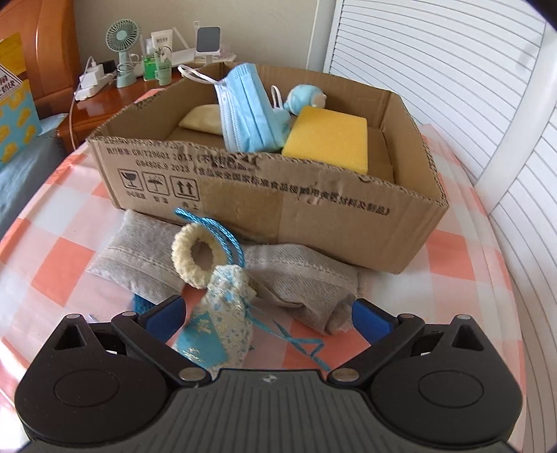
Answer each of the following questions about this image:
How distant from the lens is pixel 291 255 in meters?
0.162

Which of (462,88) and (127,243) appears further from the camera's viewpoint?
(462,88)

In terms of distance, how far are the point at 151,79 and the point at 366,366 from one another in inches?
30.62

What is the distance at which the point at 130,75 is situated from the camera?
54.3cm

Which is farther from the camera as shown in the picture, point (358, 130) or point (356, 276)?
point (358, 130)

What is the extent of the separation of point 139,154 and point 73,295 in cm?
11.7

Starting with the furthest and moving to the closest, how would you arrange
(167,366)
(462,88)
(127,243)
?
(462,88)
(127,243)
(167,366)

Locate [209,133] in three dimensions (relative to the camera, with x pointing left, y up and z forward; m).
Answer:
(0.064, 0.109, 0.250)

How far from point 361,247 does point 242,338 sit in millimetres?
94

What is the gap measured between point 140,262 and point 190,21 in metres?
0.861

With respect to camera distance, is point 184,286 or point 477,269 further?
point 477,269

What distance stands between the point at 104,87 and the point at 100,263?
71.1 cm

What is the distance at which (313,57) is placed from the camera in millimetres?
768

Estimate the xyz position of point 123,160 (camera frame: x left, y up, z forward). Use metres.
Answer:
(0.101, 0.053, 0.152)

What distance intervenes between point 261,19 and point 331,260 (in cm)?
88.3

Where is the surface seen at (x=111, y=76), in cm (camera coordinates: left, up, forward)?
(47.5, 48.2, 55.4)

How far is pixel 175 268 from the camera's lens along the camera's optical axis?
154mm

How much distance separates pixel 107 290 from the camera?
0.158 metres

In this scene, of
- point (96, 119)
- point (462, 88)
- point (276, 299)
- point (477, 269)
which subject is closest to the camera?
point (276, 299)

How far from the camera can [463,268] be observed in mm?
191

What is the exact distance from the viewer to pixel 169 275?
6.08 inches

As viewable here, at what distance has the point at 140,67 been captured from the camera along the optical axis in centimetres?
56.9

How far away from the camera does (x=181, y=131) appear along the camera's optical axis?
25.3 cm
